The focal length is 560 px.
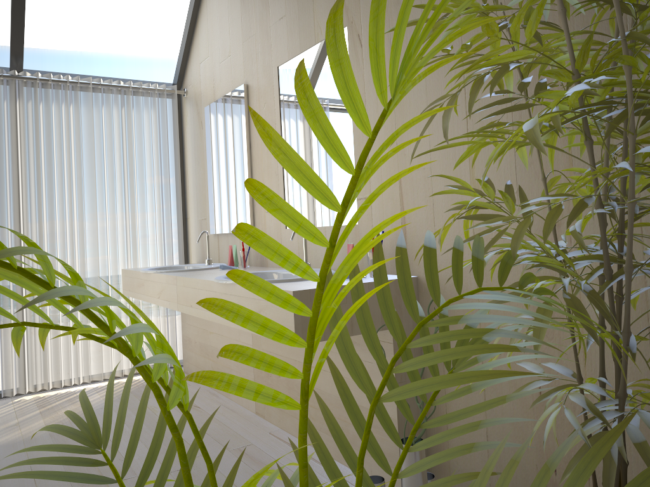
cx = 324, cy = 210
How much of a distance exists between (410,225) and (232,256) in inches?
55.1

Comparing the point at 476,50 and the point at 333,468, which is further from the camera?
the point at 476,50

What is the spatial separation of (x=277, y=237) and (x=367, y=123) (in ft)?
8.76

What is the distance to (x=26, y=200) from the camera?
3.63 metres

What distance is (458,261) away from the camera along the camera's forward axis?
67 centimetres

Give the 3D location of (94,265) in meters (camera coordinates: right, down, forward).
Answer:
(-1.56, 0.38, 3.82)

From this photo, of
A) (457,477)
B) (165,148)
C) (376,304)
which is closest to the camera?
(457,477)

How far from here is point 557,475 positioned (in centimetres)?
161

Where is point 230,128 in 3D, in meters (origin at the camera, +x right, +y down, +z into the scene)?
(-0.58, -0.50, 3.47)

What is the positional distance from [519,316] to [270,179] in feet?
7.29

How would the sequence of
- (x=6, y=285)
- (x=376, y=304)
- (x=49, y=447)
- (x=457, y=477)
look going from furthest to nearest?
(x=6, y=285) → (x=376, y=304) → (x=49, y=447) → (x=457, y=477)

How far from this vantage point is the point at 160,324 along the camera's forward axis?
13.4 ft

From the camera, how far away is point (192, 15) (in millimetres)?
3952

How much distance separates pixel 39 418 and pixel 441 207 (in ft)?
8.51

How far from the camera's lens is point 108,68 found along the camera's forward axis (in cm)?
1356

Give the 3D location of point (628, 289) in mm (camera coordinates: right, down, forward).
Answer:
(416, 110, 772)

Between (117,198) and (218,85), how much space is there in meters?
1.10

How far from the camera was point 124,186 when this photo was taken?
395cm

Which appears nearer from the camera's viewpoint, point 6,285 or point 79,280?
point 79,280

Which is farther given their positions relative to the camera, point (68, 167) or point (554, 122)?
point (68, 167)

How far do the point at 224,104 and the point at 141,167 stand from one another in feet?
2.98

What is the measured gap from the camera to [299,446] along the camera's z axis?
47 centimetres

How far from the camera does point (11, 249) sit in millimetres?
340
